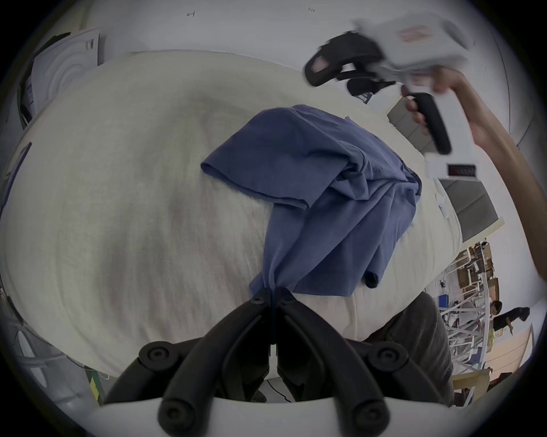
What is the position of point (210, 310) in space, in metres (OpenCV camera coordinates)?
(-0.055, 0.080, 0.120)

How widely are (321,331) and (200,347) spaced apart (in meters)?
0.051

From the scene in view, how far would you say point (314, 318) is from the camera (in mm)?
69

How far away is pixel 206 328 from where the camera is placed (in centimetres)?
11.3

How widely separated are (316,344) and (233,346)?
34 mm

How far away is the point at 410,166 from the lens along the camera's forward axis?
0.459 meters

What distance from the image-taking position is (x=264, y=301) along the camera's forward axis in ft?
0.284

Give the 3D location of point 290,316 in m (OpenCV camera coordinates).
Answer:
(0.009, 0.050, 0.073)

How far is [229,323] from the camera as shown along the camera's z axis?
65mm

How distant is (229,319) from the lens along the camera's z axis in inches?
2.67

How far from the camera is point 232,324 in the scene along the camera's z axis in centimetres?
6.4

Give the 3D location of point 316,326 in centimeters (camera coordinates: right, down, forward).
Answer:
(2.0, 5.0, 6.3)

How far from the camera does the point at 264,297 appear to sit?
3.62 inches

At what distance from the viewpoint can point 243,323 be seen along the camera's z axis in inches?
2.60
